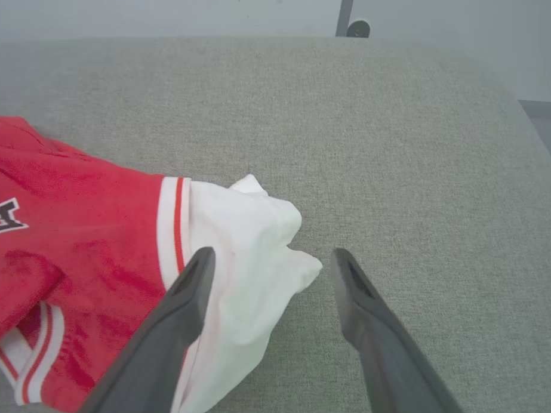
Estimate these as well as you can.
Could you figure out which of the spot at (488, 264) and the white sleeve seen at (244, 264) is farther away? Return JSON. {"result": "spot at (488, 264)"}
